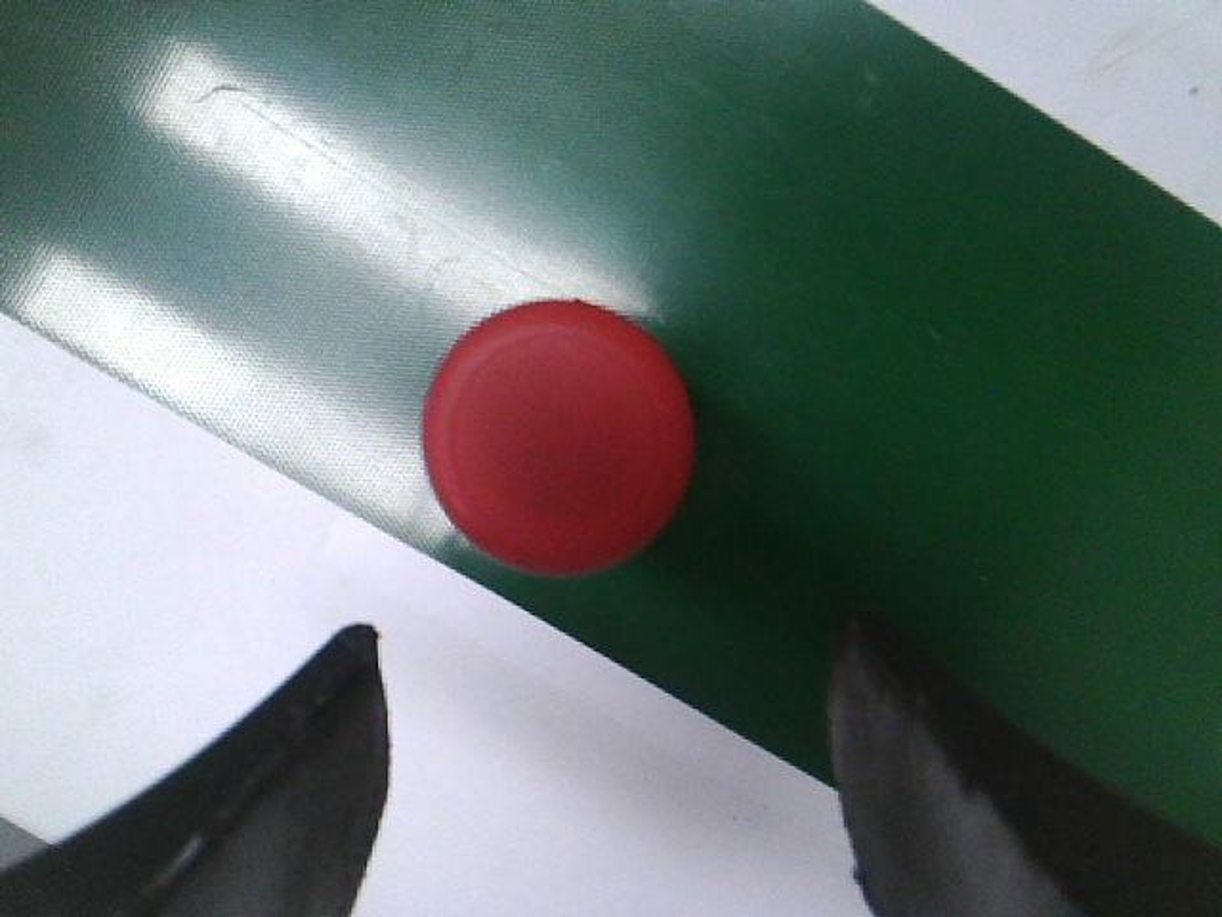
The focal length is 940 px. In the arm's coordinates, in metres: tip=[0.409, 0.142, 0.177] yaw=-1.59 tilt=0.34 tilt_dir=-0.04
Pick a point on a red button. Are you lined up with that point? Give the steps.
Red button: at (558, 409)
Going straight down, the gripper lands at: (621, 574)
Gap right in the image ≈ -0.009 m
Gap up in the image ≈ 0.035 m
Image right, in the arm's axes = (cos(yaw), sin(yaw)) = (cos(-1.59), sin(-1.59)) = (-0.019, -1.000)
Image up, in the arm's axes = (-sin(yaw), cos(yaw)) = (1.000, -0.019)
Move = gap right * image right + gap up * image up = -0.009 * (-0.019, -1.000) + 0.035 * (1.000, -0.019) = (0.035, 0.008) m
New position = tip + move = (0.409, 0.142) + (0.035, 0.008) = (0.444, 0.150) m
Distance to move = sqrt(0.035^2 + 0.008^2) = 0.036 m
Lined up (within 0.02 m)? 0.036 >= 0.02, so no
